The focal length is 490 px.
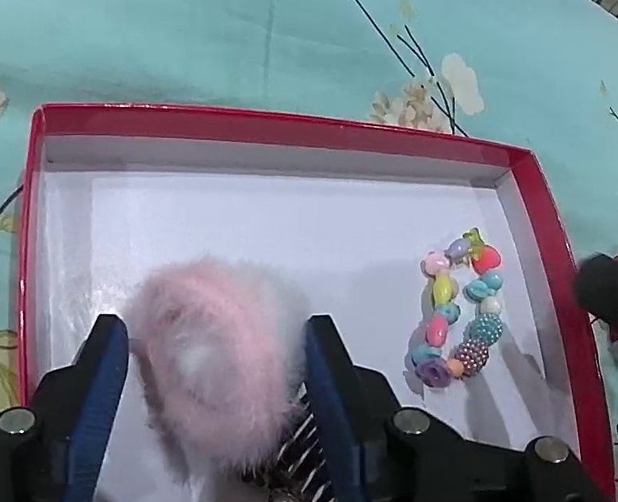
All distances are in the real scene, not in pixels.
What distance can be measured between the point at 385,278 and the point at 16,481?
0.140m

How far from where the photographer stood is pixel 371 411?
0.086m

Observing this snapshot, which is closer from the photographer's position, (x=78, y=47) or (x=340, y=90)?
(x=78, y=47)

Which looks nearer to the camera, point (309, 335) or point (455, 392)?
point (309, 335)

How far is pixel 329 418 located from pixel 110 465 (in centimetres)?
6.5

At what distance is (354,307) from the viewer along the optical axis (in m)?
0.167

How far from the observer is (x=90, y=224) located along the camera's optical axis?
0.135 meters

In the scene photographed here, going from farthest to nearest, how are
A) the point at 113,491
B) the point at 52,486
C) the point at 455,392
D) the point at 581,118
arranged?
1. the point at 581,118
2. the point at 455,392
3. the point at 113,491
4. the point at 52,486

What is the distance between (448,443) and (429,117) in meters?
0.164

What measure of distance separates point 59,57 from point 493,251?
18.5 cm

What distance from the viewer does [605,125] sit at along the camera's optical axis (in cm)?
27.4

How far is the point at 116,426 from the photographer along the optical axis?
0.394 ft

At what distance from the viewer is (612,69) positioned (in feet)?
1.007

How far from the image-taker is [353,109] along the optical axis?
188mm

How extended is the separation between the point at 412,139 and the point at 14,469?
16.3cm

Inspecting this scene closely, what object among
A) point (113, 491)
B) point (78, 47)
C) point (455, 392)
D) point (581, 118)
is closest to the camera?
point (113, 491)

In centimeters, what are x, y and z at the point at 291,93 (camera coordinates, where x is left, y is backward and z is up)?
(0.5, -17.5, 5.8)

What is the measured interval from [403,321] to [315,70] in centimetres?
9.9

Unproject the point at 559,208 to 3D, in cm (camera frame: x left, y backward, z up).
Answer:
(-13.8, -24.1, 1.9)

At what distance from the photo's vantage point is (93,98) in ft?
0.459

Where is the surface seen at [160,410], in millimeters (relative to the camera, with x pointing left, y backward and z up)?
(40, -127, -45)

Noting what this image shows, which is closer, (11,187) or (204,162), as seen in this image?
(11,187)

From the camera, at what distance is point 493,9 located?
24.9 centimetres
